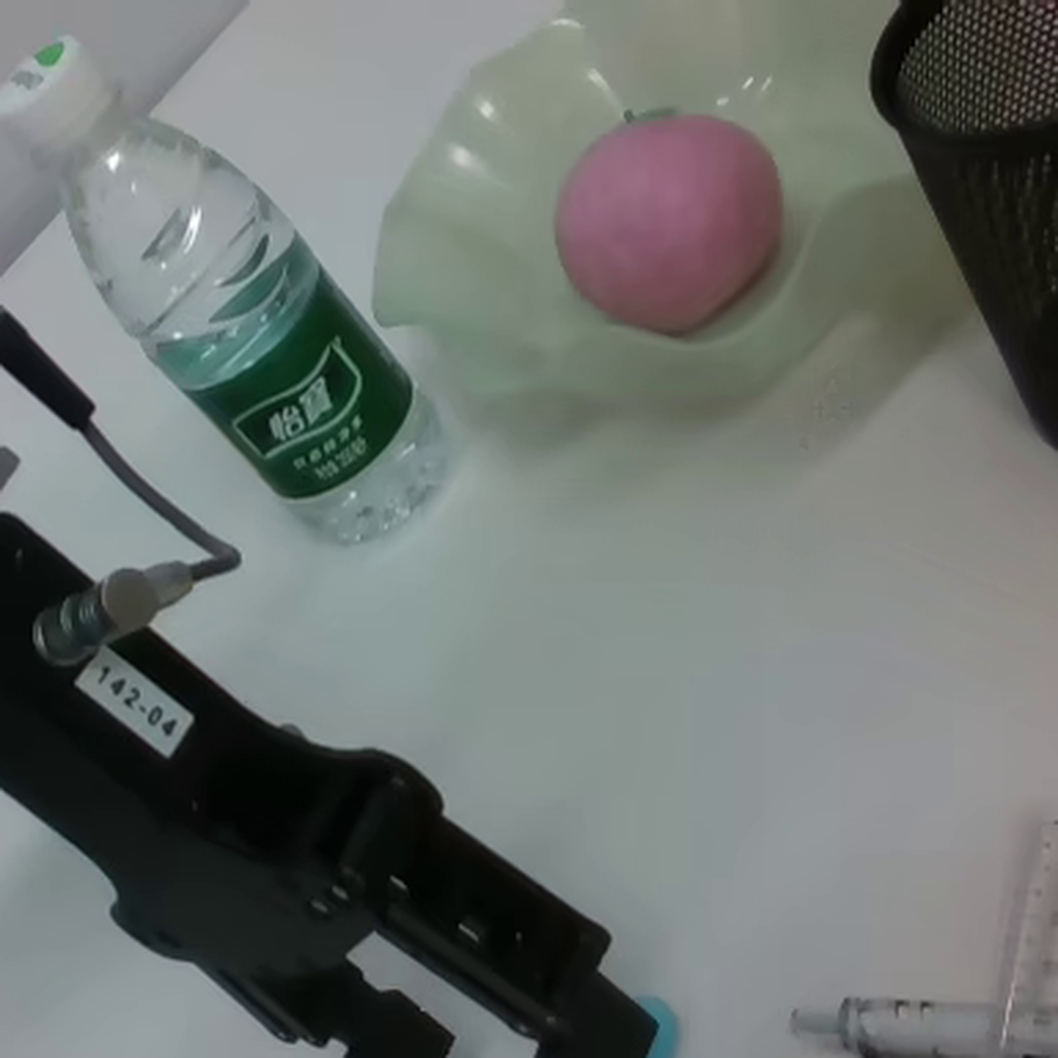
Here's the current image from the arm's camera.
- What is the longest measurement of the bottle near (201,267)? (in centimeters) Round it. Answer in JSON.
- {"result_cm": 18}
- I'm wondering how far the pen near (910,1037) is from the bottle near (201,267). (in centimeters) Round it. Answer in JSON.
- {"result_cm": 29}
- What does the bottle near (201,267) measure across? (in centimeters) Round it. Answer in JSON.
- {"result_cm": 6}
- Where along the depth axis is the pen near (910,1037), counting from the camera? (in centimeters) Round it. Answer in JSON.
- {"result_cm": 32}
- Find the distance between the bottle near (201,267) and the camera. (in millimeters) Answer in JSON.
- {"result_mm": 483}
